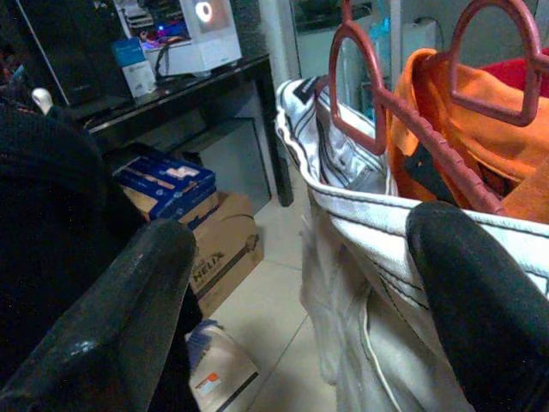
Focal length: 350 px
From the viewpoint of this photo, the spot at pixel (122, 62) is 96.5 centimeters away.
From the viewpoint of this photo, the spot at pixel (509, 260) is 7.0 centimeters away.
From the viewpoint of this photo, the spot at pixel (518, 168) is 17.4 centimeters away.
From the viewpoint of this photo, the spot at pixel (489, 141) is 18.9 centimeters away.
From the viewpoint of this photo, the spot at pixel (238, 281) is 111.6 centimeters away.
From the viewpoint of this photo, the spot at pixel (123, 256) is 7.6 centimeters away.
